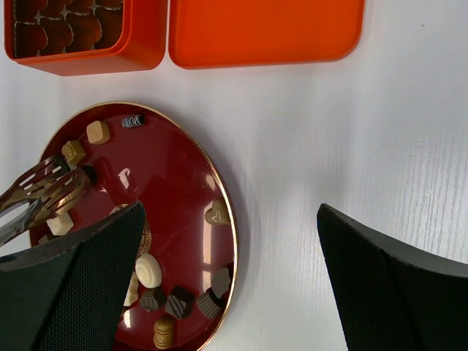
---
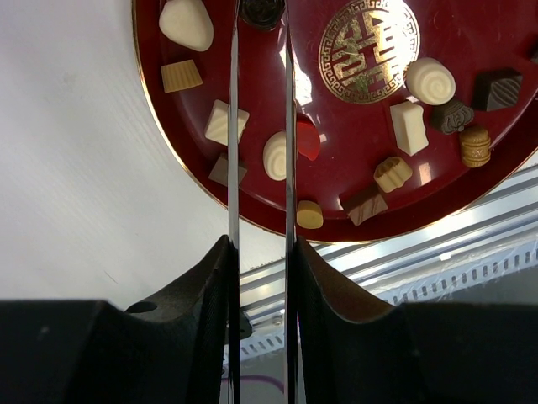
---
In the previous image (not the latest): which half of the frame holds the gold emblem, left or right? left
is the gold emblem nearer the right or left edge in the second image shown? right
